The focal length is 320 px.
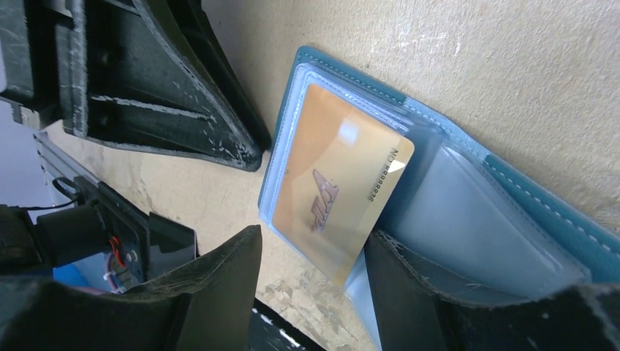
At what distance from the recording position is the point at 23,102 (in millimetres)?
122

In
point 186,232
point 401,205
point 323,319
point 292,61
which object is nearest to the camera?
point 401,205

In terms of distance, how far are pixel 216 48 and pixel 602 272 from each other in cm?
17.6

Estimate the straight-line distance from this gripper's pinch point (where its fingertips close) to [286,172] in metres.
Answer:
0.034

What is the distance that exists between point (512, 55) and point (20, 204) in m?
0.757

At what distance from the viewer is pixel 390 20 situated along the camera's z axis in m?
0.124

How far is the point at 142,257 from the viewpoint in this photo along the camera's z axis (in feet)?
1.117

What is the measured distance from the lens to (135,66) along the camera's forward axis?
0.446ft

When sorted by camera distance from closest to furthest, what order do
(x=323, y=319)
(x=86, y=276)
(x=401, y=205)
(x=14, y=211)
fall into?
1. (x=401, y=205)
2. (x=323, y=319)
3. (x=14, y=211)
4. (x=86, y=276)

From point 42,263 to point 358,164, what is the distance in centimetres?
36.6

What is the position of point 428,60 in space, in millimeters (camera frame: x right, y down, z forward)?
(42, -45, 120)

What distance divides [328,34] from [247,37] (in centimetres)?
5.7

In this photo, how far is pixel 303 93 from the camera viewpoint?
14.0cm

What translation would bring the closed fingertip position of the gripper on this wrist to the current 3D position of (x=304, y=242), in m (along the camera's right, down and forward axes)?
(-0.004, 0.006, 0.015)

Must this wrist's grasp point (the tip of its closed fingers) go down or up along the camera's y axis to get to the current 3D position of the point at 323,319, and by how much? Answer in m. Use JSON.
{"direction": "down", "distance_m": 0.060}

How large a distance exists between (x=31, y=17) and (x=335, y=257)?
0.495 feet

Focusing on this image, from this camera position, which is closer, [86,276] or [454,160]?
[454,160]

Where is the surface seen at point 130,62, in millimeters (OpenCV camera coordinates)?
(-80, -50, 135)

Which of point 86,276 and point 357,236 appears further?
point 86,276

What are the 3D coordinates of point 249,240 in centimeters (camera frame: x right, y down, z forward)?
(-2.5, 2.3, 11.8)

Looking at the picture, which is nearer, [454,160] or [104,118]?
[454,160]

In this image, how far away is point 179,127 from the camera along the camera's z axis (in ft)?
0.506

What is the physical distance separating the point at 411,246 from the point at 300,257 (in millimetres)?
83

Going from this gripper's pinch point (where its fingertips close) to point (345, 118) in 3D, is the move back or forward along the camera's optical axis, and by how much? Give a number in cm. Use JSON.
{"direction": "back", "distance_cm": 2.1}

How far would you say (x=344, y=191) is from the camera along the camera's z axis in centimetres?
13.6

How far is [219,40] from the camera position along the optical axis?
191mm

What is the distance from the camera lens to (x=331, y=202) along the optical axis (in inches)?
5.65
